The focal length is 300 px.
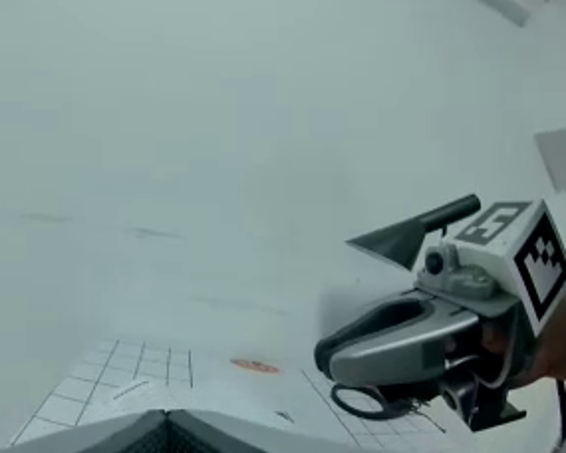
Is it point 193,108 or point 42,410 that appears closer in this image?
point 42,410

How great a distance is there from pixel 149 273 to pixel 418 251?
625mm

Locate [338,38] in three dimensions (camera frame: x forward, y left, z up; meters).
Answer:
(0.868, -0.192, 0.540)

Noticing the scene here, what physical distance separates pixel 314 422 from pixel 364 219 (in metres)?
0.53

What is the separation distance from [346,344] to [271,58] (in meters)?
0.81

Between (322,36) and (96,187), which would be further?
(322,36)

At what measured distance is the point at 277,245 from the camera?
0.80 meters

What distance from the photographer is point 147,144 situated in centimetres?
71.1

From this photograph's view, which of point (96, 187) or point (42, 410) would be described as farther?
point (96, 187)

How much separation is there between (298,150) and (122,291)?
0.60 metres

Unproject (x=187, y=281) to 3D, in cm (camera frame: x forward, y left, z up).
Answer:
(72.9, 23.5, -13.9)

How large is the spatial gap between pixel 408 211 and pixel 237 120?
0.54m

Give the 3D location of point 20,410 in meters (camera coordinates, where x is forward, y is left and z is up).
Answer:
(0.570, 0.760, -0.578)

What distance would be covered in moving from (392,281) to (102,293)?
81.2 centimetres

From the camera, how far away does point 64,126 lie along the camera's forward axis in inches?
25.47

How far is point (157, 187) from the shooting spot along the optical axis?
71.5 centimetres

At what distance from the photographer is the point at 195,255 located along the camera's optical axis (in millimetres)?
738

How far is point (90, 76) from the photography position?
67.0 centimetres

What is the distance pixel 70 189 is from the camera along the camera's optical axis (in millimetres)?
648

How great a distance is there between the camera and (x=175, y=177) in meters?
0.73

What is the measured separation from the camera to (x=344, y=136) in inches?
33.92
